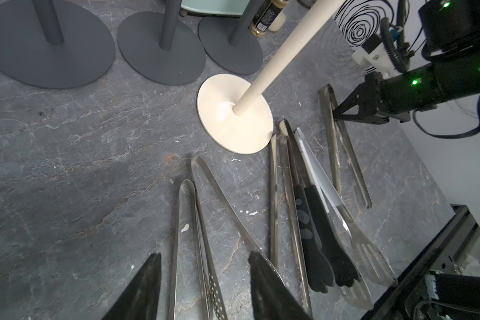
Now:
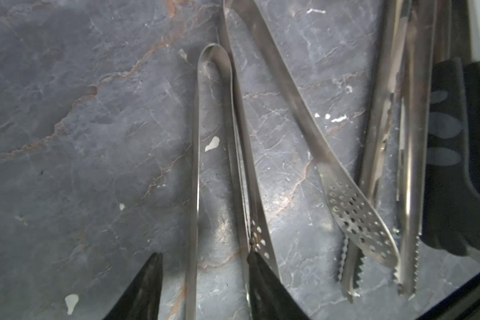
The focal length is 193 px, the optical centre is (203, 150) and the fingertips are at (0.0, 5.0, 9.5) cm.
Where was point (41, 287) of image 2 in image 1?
out of view
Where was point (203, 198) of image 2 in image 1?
[179, 261]
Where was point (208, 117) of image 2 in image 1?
[183, 213]
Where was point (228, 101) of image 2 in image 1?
[193, 205]
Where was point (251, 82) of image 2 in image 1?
[205, 194]
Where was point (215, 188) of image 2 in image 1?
[186, 254]
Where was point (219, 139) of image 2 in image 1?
[189, 225]
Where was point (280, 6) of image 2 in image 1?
[218, 158]
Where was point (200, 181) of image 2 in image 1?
[178, 250]
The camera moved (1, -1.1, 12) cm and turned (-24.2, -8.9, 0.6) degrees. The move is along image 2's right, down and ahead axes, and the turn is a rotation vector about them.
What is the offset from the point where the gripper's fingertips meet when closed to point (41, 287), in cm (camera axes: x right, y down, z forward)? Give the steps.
Match in image 1: out of view, so can't triangulate
Depth ≈ 10.5 cm
Right of the camera ≈ -8.9 cm
Down from the camera ≈ 7.0 cm
From the fingertips = (right, down, depth) − fingertips = (-8.9, 7.0, 10.5) − (0.0, 5.0, 9.5) = (-8.9, 2.0, 1.0) cm
Would closing now pinch that exact spot? no
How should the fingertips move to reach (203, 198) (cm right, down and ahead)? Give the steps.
Match in image 1: (179, 261)
Lens distortion: small, but non-square pixels can throw off triangulation
Depth ≈ 12.2 cm
Right of the camera = (x − centre x) × depth ÷ focal length = (203 − 203) × 12.2 ÷ 193 = 0.0 cm
Down from the camera = (y − centre y) × depth ÷ focal length = (198 − 150) × 12.2 ÷ 193 = 3.0 cm
From the fingertips = (right, down, depth) − fingertips = (0.0, 3.0, 12.2) − (0.0, 5.0, 9.5) = (0.0, -2.0, 2.7) cm
Would closing now pinch that exact spot? no
